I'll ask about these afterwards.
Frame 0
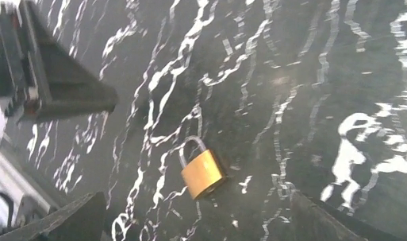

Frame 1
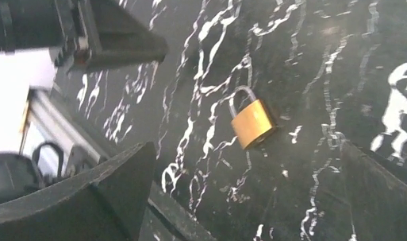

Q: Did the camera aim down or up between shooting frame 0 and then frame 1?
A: down
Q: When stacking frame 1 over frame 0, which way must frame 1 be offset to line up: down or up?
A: down
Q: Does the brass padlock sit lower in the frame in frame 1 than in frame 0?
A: no
